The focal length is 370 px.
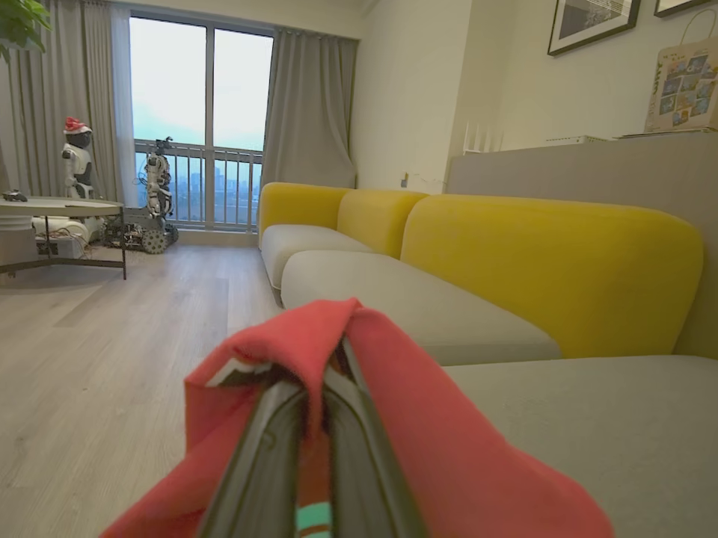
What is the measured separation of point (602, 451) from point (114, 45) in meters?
4.131

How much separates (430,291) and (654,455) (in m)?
0.766

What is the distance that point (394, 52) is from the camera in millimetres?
2919

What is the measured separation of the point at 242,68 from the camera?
3610mm

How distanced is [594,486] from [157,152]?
353.7cm

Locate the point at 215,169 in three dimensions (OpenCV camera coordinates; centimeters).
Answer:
(-148.5, -103.7, 373.7)

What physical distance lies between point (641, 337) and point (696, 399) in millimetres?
299

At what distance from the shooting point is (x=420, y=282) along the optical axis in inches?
52.19

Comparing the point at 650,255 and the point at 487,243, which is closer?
the point at 650,255

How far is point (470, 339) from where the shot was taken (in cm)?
89.7

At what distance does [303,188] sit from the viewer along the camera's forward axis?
2.955 metres

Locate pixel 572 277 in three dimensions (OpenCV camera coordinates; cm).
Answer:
(53.8, 2.3, 101.9)

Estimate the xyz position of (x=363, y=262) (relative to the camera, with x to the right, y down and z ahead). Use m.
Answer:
(0.018, -0.024, 1.573)

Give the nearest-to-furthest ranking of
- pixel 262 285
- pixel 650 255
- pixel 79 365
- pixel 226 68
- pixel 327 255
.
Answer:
1. pixel 650 255
2. pixel 79 365
3. pixel 327 255
4. pixel 262 285
5. pixel 226 68

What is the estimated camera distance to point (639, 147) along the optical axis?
1.171 meters

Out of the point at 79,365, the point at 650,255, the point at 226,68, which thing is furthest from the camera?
the point at 226,68

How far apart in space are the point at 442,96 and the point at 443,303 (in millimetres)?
1624

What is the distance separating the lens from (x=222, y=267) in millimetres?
2768

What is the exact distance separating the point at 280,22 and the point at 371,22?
0.841 metres

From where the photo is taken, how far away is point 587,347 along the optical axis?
0.972 meters

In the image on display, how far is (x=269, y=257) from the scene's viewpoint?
225.3 centimetres

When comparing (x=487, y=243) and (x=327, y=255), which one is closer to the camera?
(x=487, y=243)

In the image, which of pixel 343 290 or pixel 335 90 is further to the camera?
pixel 335 90
